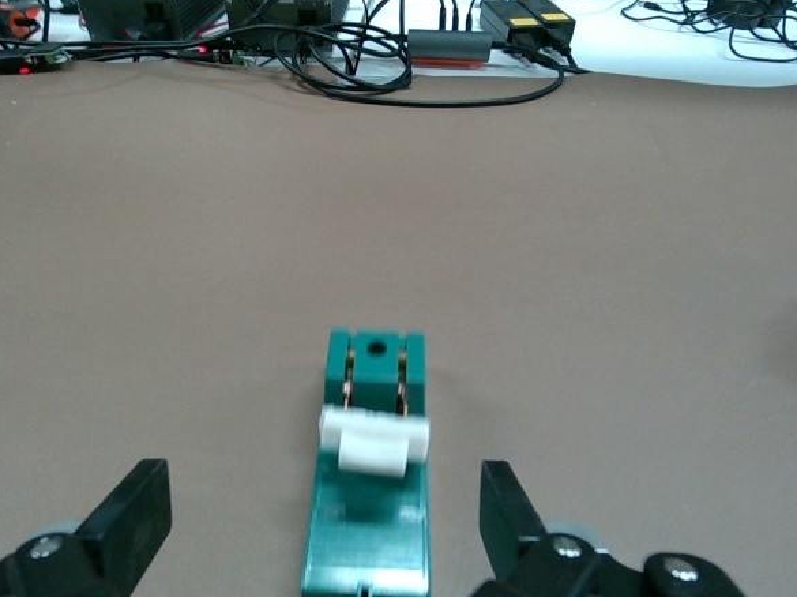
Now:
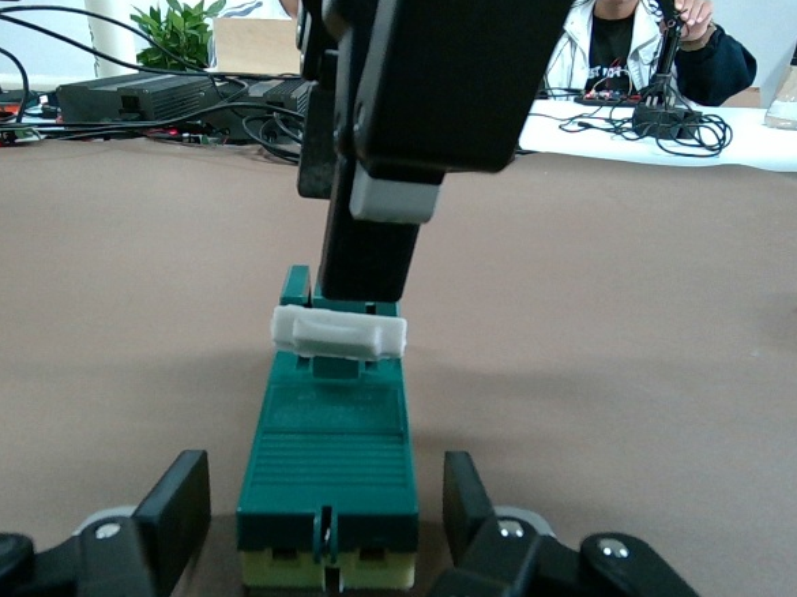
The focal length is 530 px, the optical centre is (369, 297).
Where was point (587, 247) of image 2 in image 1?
[620, 228]
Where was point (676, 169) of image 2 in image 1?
[740, 93]
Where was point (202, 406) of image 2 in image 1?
[262, 437]
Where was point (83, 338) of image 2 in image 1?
[155, 355]
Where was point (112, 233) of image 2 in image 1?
[160, 211]
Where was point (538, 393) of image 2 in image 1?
[545, 426]
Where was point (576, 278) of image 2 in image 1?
[602, 276]
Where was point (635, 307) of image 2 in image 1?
[652, 317]
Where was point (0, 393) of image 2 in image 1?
[99, 418]
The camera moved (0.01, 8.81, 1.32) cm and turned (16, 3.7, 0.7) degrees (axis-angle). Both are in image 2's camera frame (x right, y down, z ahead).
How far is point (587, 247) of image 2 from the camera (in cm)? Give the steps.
Match in image 1: (620, 228)
Lens distortion: small
Without the rotation = (620, 228) rotated by (-16, -3.7, -0.7) degrees = (580, 374)
Disparity in y = 374 - 247 = 127 px
Pixels from centre = 374 - 297 = 77 px
Depth = (focal length * move down - pixels from centre * move ahead) / disparity = (530 * 8.81 - 77 * 1.32) / 127 = (4669.3 - 101.64) / 127 = 4567.66 / 127 = 36.0 cm
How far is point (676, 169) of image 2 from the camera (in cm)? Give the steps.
Match in image 1: (740, 93)
Lens distortion: small
Without the rotation = (740, 93) rotated by (-16, -3.7, -0.7) degrees = (669, 251)
Disparity in y = 251 - 169 = 82 px
Pixels from centre = 251 - 297 = -46 px
Depth = (focal length * move down - pixels from centre * move ahead) / disparity = (530 * 8.81 - (-46) * 1.32) / 82 = (4669.3 - (-60.72)) / 82 = 4730.02 / 82 = 57.7 cm
